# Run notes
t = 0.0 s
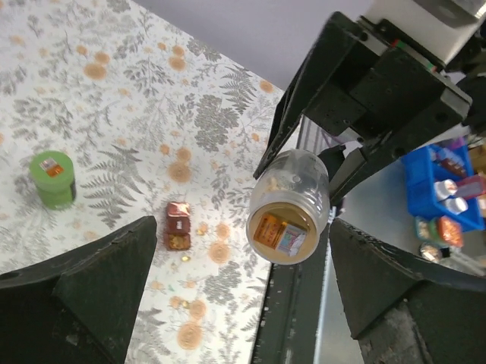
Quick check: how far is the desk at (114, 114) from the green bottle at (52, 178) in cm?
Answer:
The desk at (114, 114) and the green bottle at (52, 178) sit about 22.8cm from each other.
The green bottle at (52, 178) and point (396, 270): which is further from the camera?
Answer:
As for the green bottle at (52, 178) and point (396, 270), the farther away is the green bottle at (52, 178).
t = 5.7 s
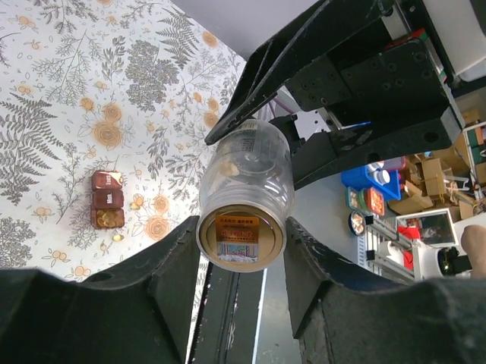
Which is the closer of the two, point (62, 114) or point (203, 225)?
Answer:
Of point (62, 114) and point (203, 225), the camera is closer to point (203, 225).
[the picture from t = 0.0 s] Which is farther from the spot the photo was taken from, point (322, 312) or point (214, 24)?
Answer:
Between point (322, 312) and point (214, 24), the more distant from the lens is point (214, 24).
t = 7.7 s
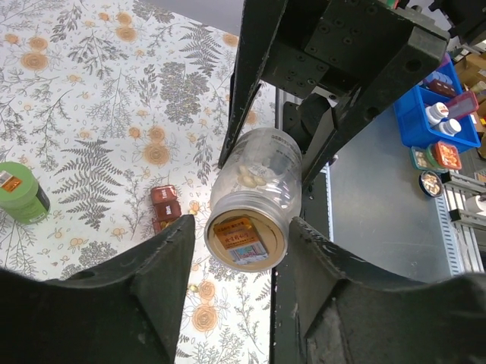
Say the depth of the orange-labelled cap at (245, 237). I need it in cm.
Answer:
In this image, the depth of the orange-labelled cap at (245, 237) is roughly 13.4cm.
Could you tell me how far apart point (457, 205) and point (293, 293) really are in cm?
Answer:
Measured point to point, point (457, 205) and point (293, 293) are 57.7cm apart.
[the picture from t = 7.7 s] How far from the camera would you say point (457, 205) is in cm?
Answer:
From where the picture was taken, point (457, 205) is about 79.8cm away.
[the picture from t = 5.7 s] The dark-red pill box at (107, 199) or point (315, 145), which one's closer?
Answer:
Checking point (315, 145) against the dark-red pill box at (107, 199), the one with less depth is point (315, 145).
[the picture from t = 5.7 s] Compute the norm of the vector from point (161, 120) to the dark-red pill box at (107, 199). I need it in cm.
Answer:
The distance of point (161, 120) from the dark-red pill box at (107, 199) is about 19.1cm.
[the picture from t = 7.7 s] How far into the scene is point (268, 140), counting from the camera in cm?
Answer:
The range from the camera to point (268, 140) is 19.1cm.
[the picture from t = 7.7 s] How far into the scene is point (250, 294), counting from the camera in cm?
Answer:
The distance from the camera to point (250, 294) is 50.4cm.
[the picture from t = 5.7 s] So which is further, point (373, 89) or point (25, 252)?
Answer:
Of the pair point (373, 89) and point (25, 252), the one farther out is point (25, 252).
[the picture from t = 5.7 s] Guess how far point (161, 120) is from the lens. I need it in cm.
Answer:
The z-distance from the camera to point (161, 120) is 54.8cm.
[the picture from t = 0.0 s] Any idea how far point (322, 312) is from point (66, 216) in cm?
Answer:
The estimated distance from point (66, 216) to point (322, 312) is 50.3cm.
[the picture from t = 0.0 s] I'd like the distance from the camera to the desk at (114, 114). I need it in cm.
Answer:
The distance from the camera to the desk at (114, 114) is 56.9cm.
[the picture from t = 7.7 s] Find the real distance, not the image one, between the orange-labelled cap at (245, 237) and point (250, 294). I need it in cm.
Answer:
The Euclidean distance from the orange-labelled cap at (245, 237) to point (250, 294) measures 40.4cm.
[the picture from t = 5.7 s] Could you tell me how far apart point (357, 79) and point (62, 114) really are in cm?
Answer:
From point (357, 79) to point (62, 114) it is 43.3cm.
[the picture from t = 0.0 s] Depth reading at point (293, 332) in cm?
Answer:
The depth of point (293, 332) is 54.7cm.
